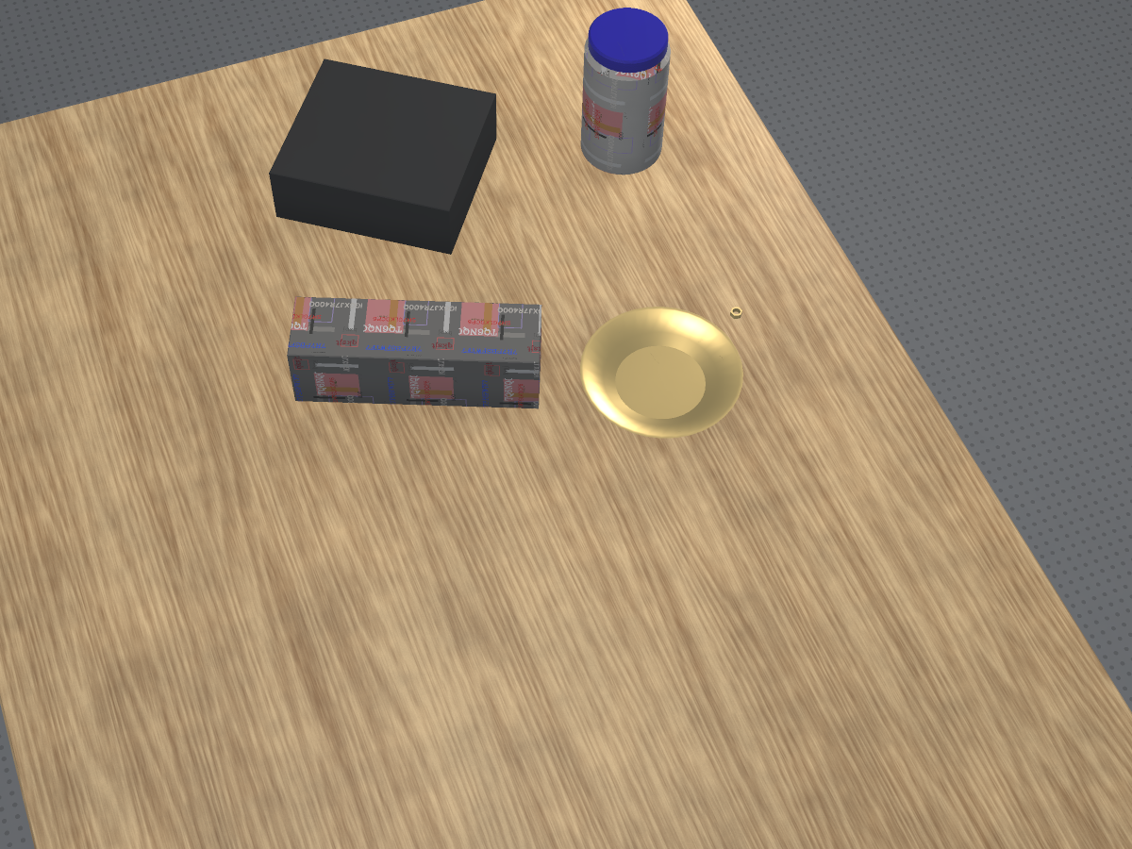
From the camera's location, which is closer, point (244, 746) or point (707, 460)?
point (244, 746)

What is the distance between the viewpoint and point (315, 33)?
2937 mm

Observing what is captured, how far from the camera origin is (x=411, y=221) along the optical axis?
5.336 ft

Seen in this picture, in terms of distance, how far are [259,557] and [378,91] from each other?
48.3 cm

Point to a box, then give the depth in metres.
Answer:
(415, 352), 1.502 metres

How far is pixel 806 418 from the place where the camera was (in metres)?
1.55

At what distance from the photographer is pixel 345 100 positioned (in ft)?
5.50

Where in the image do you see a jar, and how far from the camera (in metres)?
(624, 91), 1.613 metres

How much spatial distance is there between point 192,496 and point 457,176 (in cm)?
38.0

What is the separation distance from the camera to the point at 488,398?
1543 mm

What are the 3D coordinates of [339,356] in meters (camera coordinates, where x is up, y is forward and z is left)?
(0.058, 1.499, 0.191)

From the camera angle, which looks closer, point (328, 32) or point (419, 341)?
point (419, 341)

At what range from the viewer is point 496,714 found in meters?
1.39

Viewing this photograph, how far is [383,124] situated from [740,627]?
586 millimetres

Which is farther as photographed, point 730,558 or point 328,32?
point 328,32

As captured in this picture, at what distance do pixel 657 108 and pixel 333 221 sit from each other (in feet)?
1.05

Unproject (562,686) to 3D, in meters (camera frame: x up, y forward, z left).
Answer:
(-0.207, 1.404, 0.003)

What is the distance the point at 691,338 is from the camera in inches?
62.53

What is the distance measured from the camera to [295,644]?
1420 mm
